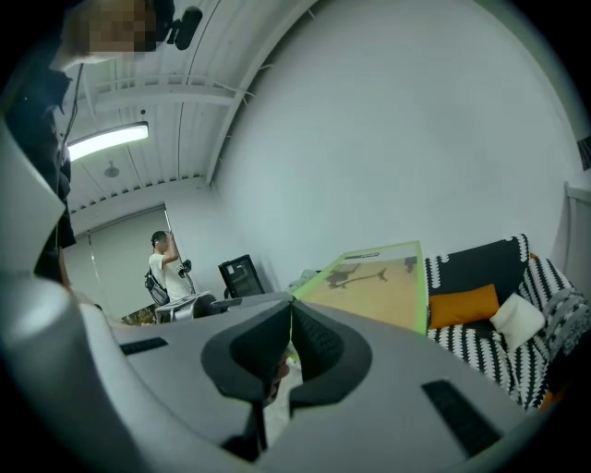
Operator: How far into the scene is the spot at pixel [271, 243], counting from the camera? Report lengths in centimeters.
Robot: 154.5 cm
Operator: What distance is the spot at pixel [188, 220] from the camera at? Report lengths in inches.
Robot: 81.6 in
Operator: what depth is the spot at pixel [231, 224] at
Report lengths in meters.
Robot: 2.250 m
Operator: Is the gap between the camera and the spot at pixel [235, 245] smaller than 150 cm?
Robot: nope
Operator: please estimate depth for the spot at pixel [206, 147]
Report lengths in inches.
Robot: 64.8 in
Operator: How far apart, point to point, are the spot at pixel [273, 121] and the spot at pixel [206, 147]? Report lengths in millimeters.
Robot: 1335 mm
